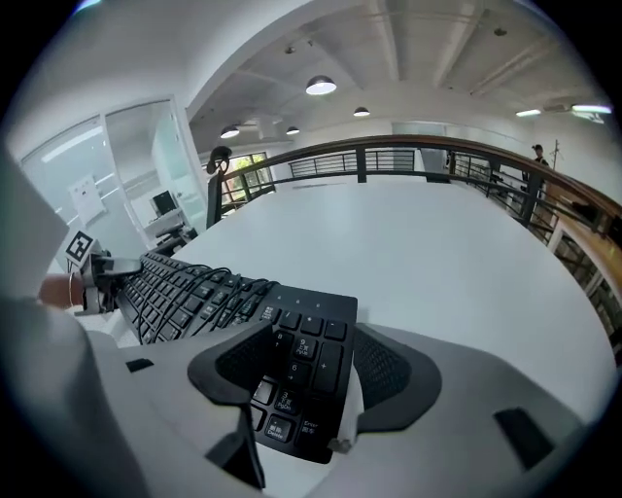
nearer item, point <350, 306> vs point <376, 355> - point <376, 355>
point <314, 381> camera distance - 7.5 centimetres
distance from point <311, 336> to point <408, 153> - 620.4 centimetres
